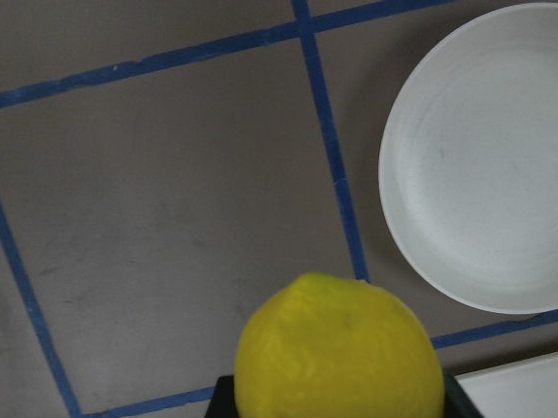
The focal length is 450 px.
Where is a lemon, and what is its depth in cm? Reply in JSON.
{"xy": [339, 384], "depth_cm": 12.4}
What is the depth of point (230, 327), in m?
0.336
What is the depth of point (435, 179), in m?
0.312
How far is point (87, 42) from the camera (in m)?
0.291
